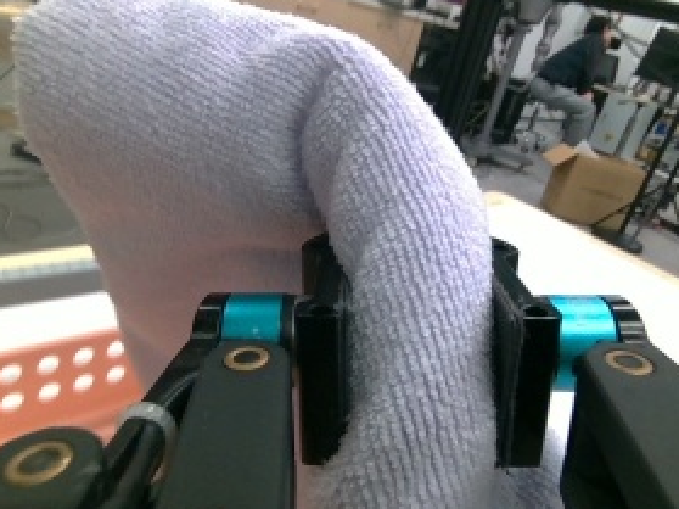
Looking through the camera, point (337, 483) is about 7.8 centimetres away.
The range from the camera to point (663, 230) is 307.1 centimetres.
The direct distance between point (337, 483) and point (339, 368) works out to 1.7 centimetres.
